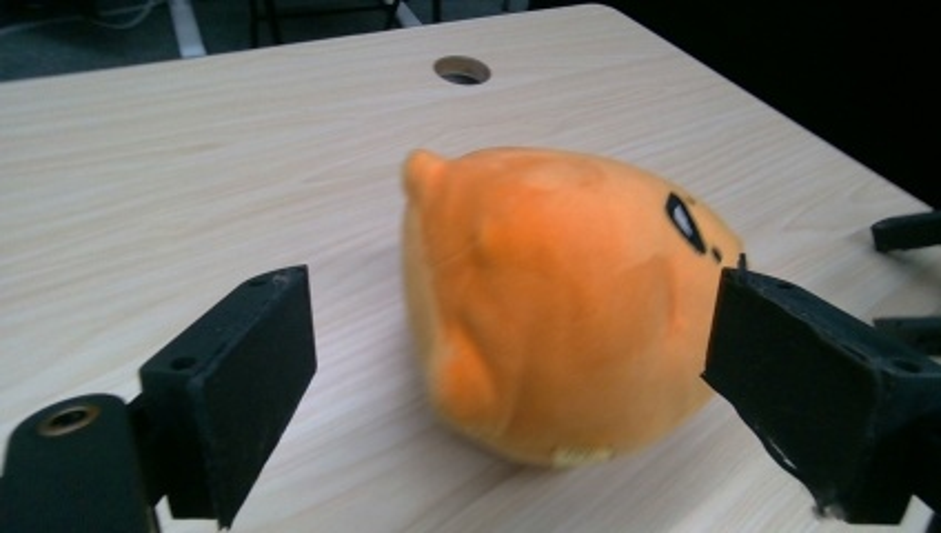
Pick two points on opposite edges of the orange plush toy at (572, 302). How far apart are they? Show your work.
Physical span ≈ 10.7 cm
Edges: (572, 154), (572, 463)
Span in pixels = 463 − 154 = 309 px
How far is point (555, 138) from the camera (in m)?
0.36
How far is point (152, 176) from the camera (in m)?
0.28
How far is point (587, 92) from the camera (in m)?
0.42
